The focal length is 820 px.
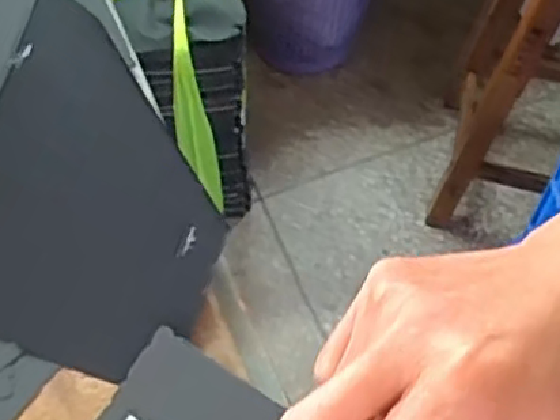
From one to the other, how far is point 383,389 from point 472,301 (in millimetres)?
36

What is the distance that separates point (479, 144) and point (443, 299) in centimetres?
95.4

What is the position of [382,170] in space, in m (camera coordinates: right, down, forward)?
(0.176, -0.068, 1.404)

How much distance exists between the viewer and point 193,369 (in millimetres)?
397

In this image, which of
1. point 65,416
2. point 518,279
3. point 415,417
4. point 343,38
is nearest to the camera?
point 415,417

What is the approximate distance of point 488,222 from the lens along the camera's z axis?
4.459 ft

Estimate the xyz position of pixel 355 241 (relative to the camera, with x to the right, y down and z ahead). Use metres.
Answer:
(0.124, 0.050, 1.341)

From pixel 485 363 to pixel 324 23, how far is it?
4.098ft

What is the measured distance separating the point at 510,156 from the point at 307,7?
42.6 centimetres

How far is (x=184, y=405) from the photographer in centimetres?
39.4

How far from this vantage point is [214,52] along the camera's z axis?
3.365 feet

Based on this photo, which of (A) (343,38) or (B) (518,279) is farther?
(A) (343,38)

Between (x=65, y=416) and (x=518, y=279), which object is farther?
(x=65, y=416)

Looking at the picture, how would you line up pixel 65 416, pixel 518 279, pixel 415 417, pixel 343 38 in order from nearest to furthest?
pixel 415 417 → pixel 518 279 → pixel 65 416 → pixel 343 38

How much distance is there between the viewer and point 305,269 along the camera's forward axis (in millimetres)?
1315

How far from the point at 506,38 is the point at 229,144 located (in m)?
0.49

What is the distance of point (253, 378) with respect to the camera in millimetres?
410

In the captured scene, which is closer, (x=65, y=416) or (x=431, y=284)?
(x=431, y=284)

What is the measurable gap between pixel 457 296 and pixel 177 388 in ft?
0.66

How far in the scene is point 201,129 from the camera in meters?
1.14

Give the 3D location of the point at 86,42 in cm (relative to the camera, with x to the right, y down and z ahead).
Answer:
(-11.3, -9.8, 48.1)

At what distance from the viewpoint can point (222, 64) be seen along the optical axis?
104.6 cm

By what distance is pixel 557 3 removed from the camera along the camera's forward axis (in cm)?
92.0
